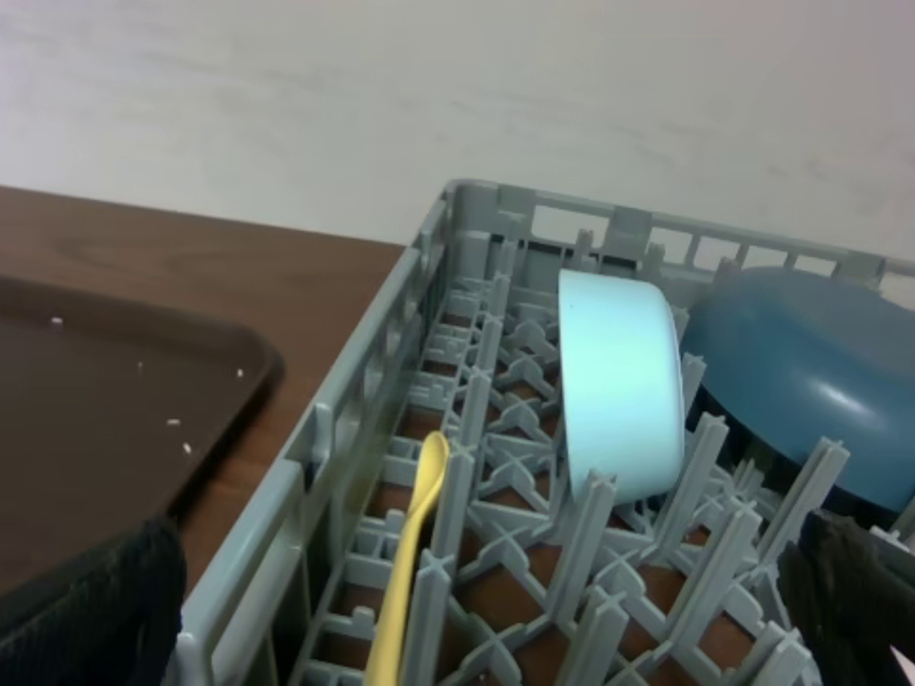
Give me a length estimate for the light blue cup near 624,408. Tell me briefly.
Approximately 98 millimeters.

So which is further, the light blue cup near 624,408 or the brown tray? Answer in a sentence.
The brown tray is further.

